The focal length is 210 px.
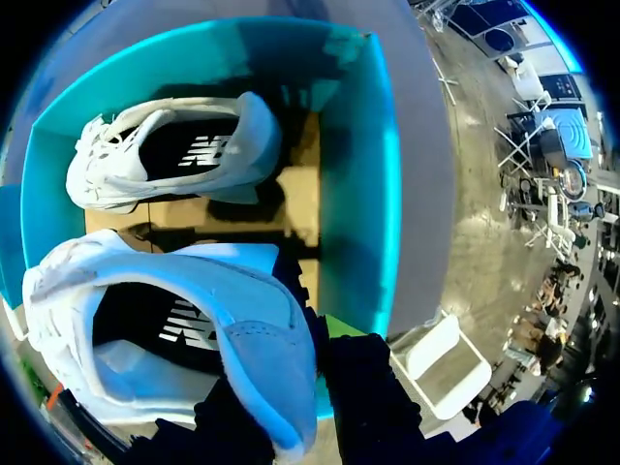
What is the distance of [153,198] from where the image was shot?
191 mm

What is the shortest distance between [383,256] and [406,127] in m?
0.239

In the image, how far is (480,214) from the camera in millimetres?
1310

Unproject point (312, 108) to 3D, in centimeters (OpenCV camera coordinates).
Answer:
(0.5, -14.8, 20.3)

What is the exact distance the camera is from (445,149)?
262 mm

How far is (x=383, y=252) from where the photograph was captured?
10.9 centimetres

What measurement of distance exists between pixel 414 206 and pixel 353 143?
17.8cm

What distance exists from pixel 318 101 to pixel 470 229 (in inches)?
68.36

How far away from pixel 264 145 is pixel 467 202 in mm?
1737

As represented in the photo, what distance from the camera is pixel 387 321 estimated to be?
0.375 ft

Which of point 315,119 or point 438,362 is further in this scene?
point 438,362

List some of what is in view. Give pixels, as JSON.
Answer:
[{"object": "held shoe", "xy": [195, 330]}]

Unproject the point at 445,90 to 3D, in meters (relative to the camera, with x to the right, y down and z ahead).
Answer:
(1.116, -1.197, 1.058)

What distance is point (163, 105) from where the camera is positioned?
0.321 feet

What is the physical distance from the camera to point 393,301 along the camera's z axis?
0.287 m

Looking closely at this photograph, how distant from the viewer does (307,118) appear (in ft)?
0.691

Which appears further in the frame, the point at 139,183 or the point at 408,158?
the point at 408,158

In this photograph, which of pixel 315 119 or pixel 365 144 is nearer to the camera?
pixel 365 144
